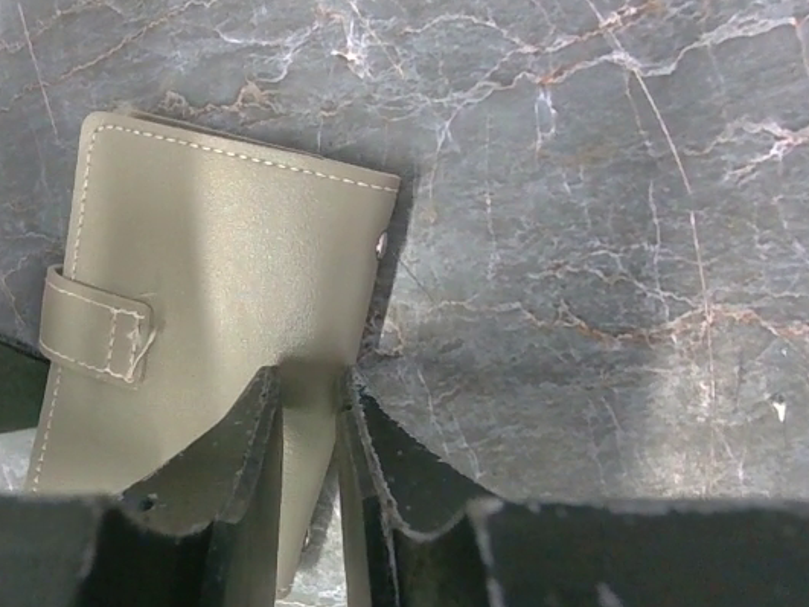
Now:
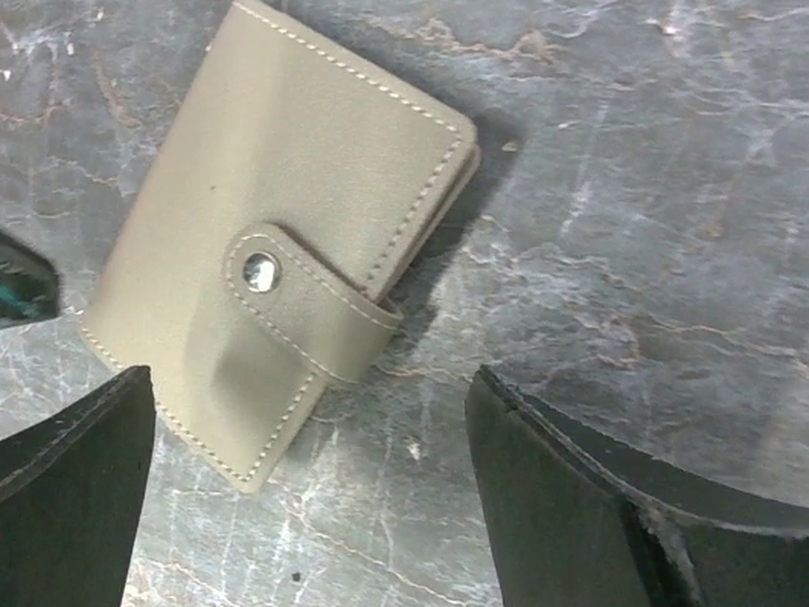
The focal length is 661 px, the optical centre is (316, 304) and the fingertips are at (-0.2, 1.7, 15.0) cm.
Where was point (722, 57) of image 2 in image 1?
[395, 69]
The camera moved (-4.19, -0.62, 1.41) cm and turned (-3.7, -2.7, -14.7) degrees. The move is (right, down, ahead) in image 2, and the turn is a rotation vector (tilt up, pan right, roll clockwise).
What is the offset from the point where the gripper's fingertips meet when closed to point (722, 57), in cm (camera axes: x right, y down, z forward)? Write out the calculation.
Match in image 1: (395, 69)
Lens distortion: small
Corrected for the turn = (395, 69) rotated by (3.7, 2.7, 14.7) degrees = (494, 51)
Parallax in x = 494 - 722 = -228 px
Pixels from centre = 494 - 316 = 178 px
Depth = (focal length * move right - pixels from centre * move ahead) / parallax = (661 * (-4.19) - 178 * 1.41) / (-228) = (-2769.59 - 250.98) / (-228) = -3020.57 / (-228) = 13.2 cm
Right of the camera = (x - centre x) * depth / focal length = (722 - 316) * 13.2 / 661 = 8.1 cm
Down from the camera = (y - centre y) * depth / focal length = (57 - 304) * 13.2 / 661 = -4.9 cm
Offset = (right, down, depth) - fingertips = (8.1, -4.9, 13.2) - (-0.2, 1.7, 15.0) = (8.3, -6.6, -1.8) cm
Between the fingers? no
